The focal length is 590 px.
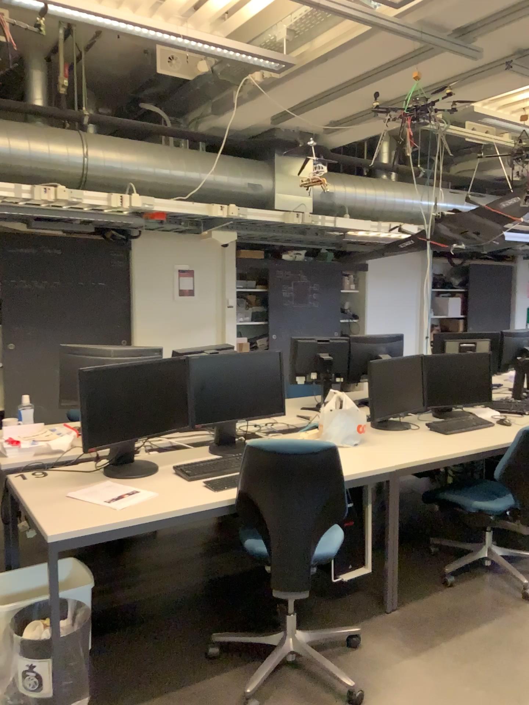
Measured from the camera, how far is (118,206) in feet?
14.1

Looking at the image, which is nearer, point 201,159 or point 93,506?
point 93,506

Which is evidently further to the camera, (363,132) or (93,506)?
(363,132)

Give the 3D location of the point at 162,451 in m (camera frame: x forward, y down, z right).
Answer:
(2.91, 0.50, -0.51)

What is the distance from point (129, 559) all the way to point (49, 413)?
1017 mm

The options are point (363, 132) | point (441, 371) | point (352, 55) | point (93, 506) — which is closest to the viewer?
point (93, 506)

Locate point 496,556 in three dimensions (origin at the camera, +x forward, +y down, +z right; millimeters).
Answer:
(3262, 1143, 1278)

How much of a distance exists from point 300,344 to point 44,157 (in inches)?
84.6

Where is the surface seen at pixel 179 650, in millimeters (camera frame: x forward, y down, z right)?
(2533, 1291, -373)

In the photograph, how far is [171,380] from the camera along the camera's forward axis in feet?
9.18

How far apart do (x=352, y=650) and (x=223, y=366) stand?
1427 mm

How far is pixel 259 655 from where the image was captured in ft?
8.15

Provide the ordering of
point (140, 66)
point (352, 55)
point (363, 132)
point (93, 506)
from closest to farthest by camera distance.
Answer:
point (93, 506)
point (352, 55)
point (140, 66)
point (363, 132)

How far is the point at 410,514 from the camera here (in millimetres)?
4055

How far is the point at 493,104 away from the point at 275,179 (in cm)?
173

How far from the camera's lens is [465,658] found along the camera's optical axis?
249 cm

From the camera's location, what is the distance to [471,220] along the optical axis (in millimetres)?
4449

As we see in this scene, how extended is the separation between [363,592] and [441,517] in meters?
0.88

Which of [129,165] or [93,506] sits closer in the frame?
[93,506]

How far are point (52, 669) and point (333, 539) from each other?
1157 mm

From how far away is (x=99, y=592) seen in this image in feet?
9.80

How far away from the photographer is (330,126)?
14.7ft

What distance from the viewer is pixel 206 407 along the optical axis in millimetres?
2941
